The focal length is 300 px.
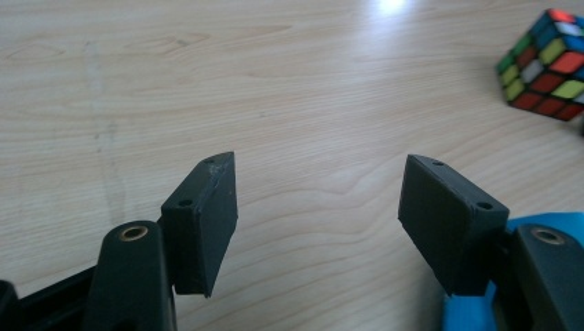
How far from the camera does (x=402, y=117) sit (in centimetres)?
21.9

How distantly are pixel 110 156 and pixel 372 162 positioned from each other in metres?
0.156

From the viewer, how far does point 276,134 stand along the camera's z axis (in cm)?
19.3

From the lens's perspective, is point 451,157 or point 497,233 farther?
point 451,157

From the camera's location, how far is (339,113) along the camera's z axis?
21.2 centimetres

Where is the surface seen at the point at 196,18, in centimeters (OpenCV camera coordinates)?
(-7.8, -12.1, 24.5)

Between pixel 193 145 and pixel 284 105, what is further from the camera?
pixel 284 105

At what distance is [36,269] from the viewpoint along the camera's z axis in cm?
13.1

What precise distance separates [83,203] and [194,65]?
0.386ft

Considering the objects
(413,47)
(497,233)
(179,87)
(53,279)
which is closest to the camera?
(497,233)

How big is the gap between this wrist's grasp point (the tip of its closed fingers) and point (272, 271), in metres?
0.060

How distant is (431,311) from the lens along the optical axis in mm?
147

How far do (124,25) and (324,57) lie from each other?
0.515ft

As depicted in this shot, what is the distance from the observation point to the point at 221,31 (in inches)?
9.50

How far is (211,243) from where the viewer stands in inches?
3.08

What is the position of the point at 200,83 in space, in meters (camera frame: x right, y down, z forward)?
(-0.063, -0.057, 0.207)

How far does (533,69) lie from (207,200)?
0.272m

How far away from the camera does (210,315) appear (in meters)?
0.132

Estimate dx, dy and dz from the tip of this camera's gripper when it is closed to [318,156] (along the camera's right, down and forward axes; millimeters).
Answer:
(7, -12, 76)

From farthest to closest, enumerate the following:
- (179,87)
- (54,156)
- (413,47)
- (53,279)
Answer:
1. (413,47)
2. (179,87)
3. (54,156)
4. (53,279)

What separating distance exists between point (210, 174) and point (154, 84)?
0.144 metres

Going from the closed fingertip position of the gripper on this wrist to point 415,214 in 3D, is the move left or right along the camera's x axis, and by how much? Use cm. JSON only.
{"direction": "right", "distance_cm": 2.8}

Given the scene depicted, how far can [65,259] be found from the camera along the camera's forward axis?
135 millimetres

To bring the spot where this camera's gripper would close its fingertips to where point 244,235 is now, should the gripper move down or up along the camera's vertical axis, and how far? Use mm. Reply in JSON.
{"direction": "down", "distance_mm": 29}

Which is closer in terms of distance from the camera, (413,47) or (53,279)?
(53,279)

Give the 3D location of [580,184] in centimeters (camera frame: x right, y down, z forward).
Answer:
(20.8, 1.4, 21.2)

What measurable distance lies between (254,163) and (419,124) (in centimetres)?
12.6
